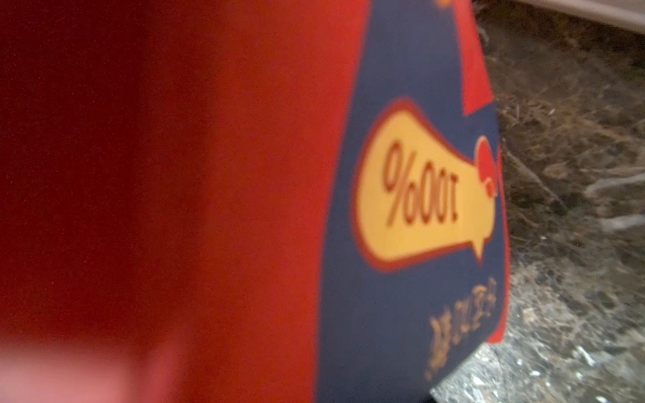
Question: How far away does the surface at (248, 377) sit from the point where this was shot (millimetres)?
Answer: Estimated at 67 mm.

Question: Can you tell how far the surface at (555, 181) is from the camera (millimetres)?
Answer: Looks like 114 mm.

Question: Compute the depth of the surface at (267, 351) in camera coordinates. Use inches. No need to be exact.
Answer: Its depth is about 3 in.

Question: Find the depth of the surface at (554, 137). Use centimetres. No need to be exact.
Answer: The camera is 11 cm from the surface at (554, 137).

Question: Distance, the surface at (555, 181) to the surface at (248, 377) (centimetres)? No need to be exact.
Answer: approx 16 cm

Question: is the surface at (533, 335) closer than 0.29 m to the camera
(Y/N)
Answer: Y

